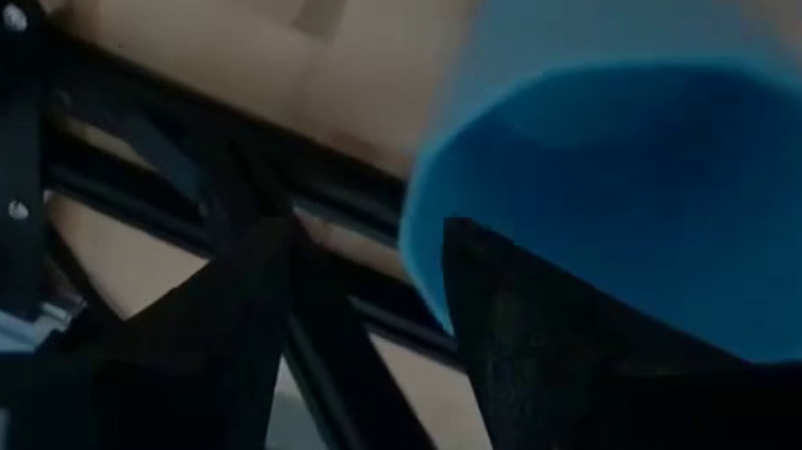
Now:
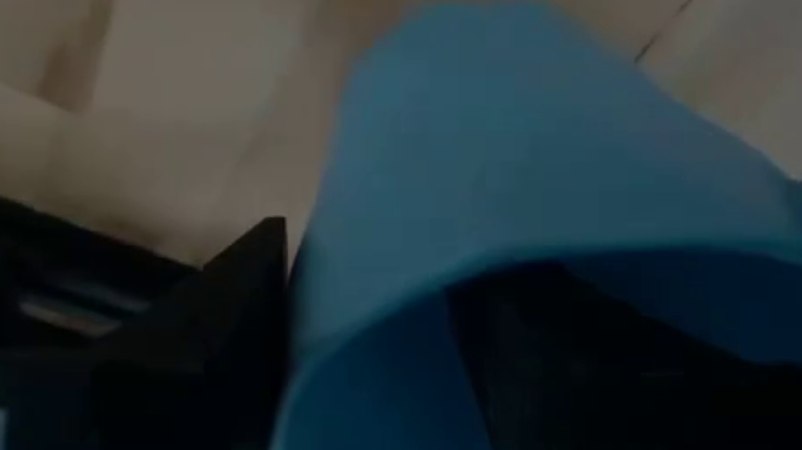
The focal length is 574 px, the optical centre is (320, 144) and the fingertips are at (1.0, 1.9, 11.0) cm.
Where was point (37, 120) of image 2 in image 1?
[293, 48]
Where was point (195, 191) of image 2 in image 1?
[403, 113]
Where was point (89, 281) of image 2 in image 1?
[335, 186]
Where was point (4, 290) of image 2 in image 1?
[281, 192]
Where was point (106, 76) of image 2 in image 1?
[351, 11]
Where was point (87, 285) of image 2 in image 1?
[336, 188]
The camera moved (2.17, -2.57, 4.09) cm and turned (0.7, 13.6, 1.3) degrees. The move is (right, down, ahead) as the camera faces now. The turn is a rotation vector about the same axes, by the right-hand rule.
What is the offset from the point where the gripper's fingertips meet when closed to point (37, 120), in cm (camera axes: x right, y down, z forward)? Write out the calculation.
In image 1: (293, 48)
Lens distortion: small
With the camera's turn undone = (293, 48) rotated by (-0.7, -13.6, -1.3) degrees = (150, 54)
Shift in x = 150 − 37 = 113 px
Pixels from centre = 150 − 320 = -170 px
Depth = (focal length × move right − pixels from centre × move ahead) / shift = (574 × 2.17 − (-170) × 4.09) / 113 = (1245.58 − (-695.3)) / 113 = 1940.88 / 113 = 17.2 cm
Right of the camera = (x − centre x) × depth / focal length = (37 − 320) × 17.2 / 574 = -8.5 cm
Down from the camera = (y − centre y) × depth / focal length = (120 − 144) × 17.2 / 574 = -0.7 cm
Offset = (right, down, depth) − fingertips = (-8.5, -0.7, 17.2) − (1.0, 1.9, 11.0) = (-9.5, -2.6, 6.2) cm
Between the fingers? no
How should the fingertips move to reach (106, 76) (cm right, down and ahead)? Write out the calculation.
In image 1: (351, 11)
Lens distortion: small
With the camera's turn undone = (351, 11) rotated by (-0.7, -13.6, -1.3) degrees = (211, 17)
Shift in x = 211 − 106 = 105 px
Pixels from centre = 211 − 320 = -109 px
Depth = (focal length × move right − pixels from centre × move ahead) / shift = (574 × 2.17 − (-109) × 4.09) / 105 = (1245.58 − (-445.81)) / 105 = 1691.39 / 105 = 16.1 cm
Right of the camera = (x − centre x) × depth / focal length = (106 − 320) × 16.1 / 574 = -6.0 cm
Down from the camera = (y − centre y) × depth / focal length = (76 − 144) × 16.1 / 574 = -1.9 cm
Offset = (right, down, depth) − fingertips = (-6.0, -1.9, 16.1) − (1.0, 1.9, 11.0) = (-7.0, -3.8, 5.1) cm
Between the fingers? no
